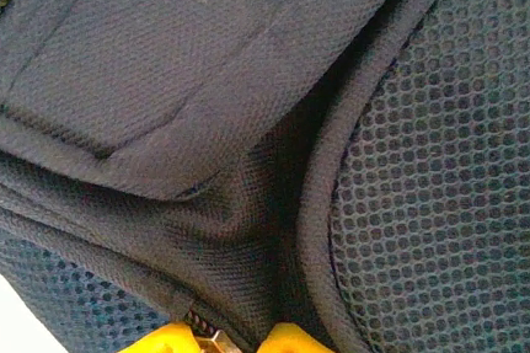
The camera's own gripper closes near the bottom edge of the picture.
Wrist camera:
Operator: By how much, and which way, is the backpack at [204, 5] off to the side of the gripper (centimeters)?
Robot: Left: 0.5 cm.
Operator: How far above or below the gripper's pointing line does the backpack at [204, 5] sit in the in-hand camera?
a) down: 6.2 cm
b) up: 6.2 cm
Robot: b) up: 6.2 cm
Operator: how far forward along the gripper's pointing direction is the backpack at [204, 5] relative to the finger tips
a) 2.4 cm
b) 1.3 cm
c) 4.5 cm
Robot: b) 1.3 cm
